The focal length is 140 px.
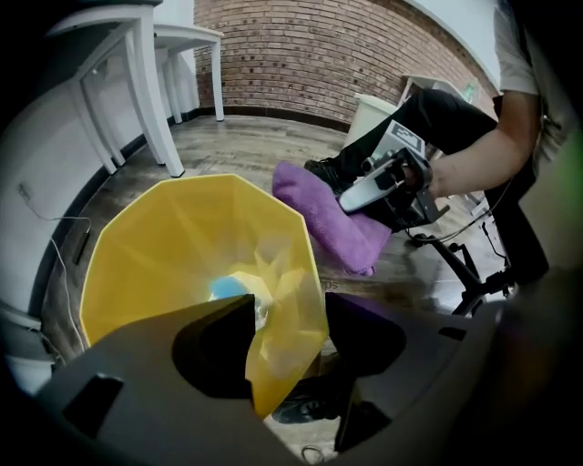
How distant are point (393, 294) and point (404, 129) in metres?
0.48

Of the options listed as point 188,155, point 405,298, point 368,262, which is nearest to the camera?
point 368,262

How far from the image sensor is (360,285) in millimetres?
387

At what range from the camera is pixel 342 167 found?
19.98 inches

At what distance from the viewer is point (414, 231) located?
21.99 inches

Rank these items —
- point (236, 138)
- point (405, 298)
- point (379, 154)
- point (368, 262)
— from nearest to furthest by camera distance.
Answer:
point (368, 262)
point (379, 154)
point (405, 298)
point (236, 138)

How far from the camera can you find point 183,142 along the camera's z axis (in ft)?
2.38

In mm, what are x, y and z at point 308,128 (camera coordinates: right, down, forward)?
(150, -890, 1048)

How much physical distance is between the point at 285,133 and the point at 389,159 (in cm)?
100.8

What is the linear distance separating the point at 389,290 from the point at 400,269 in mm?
111

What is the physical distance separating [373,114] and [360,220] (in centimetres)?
82.3

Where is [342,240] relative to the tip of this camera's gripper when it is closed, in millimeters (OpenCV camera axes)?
(43, -42, 21)

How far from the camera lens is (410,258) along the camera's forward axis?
470 millimetres

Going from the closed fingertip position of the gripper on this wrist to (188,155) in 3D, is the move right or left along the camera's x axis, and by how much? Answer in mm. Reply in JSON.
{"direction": "left", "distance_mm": 616}

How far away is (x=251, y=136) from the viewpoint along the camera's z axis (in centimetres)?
82.1

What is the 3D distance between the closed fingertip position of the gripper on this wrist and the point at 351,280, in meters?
0.35

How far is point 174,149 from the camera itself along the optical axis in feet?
1.44

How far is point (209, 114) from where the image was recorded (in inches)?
42.22

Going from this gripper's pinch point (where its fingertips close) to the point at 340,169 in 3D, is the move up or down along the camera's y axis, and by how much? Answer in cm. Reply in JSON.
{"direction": "up", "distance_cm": 30.0}

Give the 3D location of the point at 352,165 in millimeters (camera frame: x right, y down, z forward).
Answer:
(235, -250, 478)

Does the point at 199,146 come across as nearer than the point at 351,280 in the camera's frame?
No

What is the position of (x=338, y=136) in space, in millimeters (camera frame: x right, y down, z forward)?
(424, -844, 1064)

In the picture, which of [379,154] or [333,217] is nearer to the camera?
[333,217]

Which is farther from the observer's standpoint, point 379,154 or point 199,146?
point 199,146

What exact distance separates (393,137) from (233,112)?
1.58m

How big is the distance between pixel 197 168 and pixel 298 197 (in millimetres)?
700

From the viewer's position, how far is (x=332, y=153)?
0.83m
